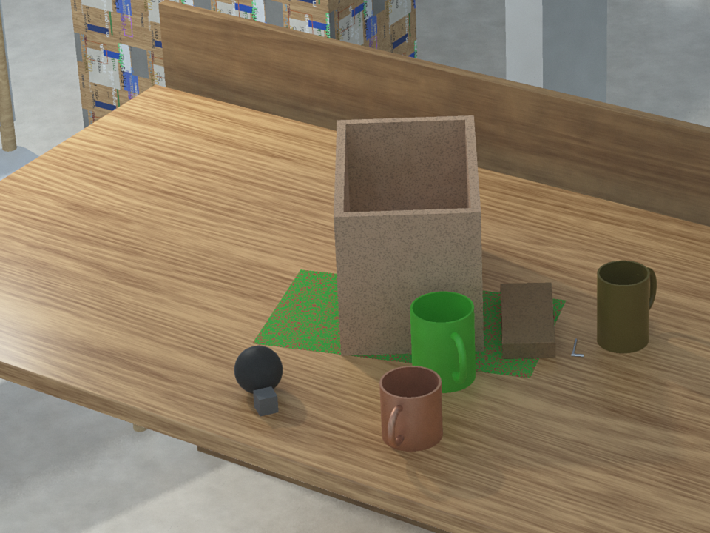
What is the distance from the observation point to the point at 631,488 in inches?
127.00

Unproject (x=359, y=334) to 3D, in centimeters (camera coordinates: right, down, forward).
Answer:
(0.7, 9.4, 352.3)

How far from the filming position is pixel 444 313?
3479 millimetres

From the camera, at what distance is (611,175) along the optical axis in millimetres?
3938

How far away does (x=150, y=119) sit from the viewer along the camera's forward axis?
423.1 cm

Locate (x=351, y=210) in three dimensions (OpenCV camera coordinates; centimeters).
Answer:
(-0.5, -8.3, 375.3)

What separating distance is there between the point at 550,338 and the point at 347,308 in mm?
285

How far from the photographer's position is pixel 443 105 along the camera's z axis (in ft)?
13.341

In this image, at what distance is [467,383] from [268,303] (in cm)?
37.4

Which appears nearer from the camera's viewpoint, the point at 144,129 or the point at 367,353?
the point at 367,353

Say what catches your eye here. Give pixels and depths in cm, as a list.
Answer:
- cube [265,401]: 340.5 cm

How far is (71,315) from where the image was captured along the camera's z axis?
3671 millimetres

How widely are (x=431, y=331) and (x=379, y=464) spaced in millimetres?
211

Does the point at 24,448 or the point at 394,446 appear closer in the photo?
the point at 394,446

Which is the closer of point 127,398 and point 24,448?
point 127,398

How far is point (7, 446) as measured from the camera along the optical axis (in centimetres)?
481.1

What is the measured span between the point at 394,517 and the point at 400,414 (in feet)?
4.180

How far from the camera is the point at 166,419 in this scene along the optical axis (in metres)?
3.420
